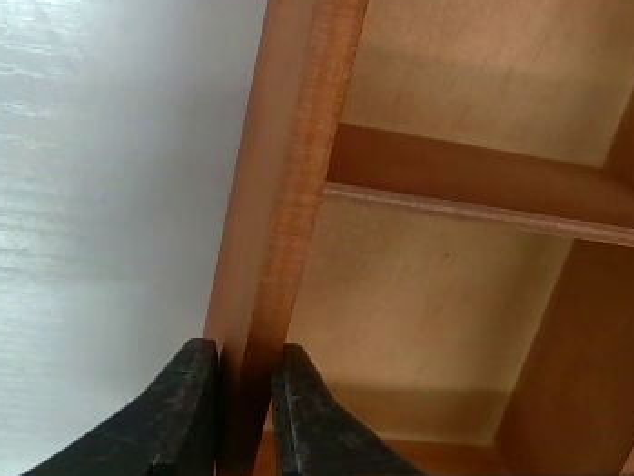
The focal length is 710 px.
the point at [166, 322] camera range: 0.174 m
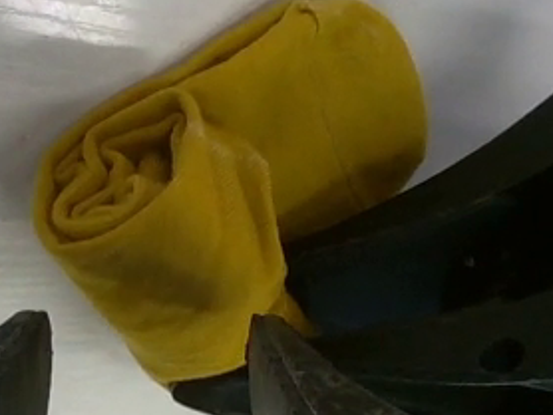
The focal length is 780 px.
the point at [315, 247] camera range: 0.201 m
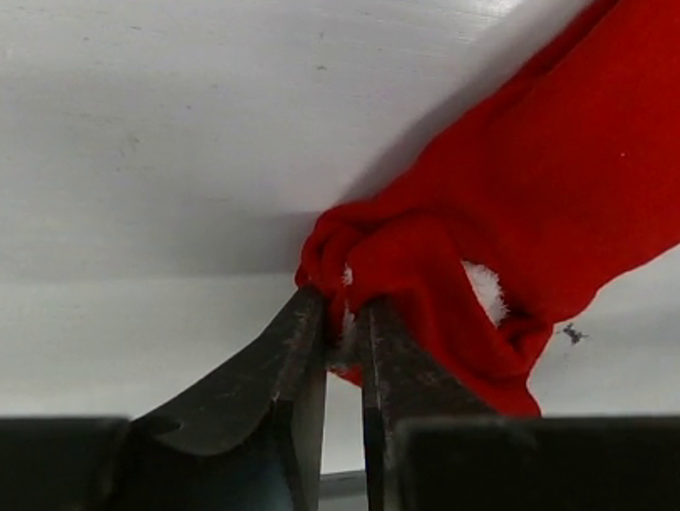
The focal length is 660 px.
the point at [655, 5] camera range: 0.117 m
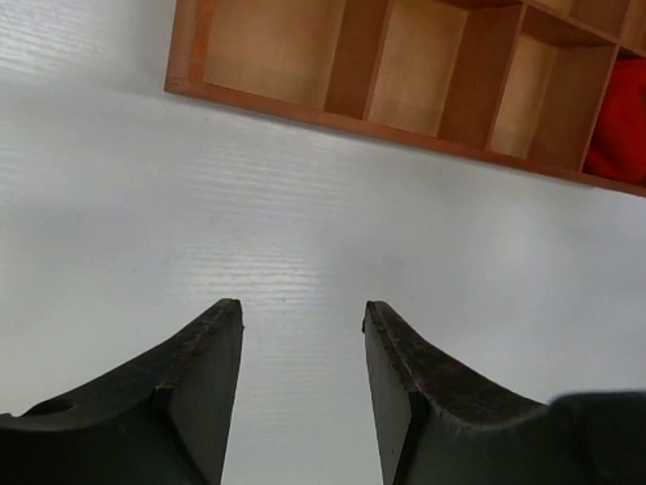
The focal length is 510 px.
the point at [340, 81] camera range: 0.283 m
